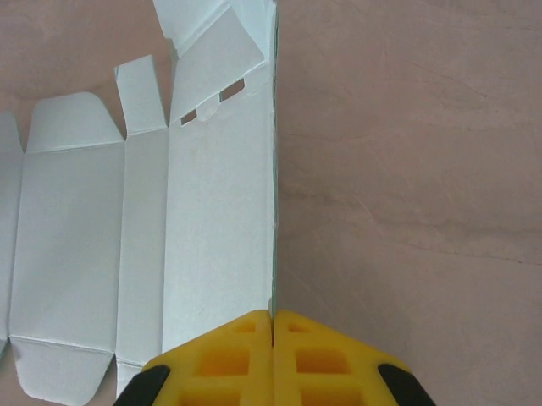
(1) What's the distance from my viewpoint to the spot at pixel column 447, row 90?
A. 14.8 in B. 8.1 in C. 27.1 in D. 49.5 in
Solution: B. 8.1 in
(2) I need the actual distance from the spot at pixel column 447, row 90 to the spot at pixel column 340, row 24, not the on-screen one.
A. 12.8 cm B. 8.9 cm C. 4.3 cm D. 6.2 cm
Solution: B. 8.9 cm
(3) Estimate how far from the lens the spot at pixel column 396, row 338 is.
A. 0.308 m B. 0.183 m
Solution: B. 0.183 m
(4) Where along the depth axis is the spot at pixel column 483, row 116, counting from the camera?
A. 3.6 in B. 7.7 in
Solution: B. 7.7 in
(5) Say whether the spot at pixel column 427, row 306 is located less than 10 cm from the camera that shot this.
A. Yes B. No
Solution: B. No
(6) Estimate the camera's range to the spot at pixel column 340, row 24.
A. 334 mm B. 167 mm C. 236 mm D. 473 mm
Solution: C. 236 mm
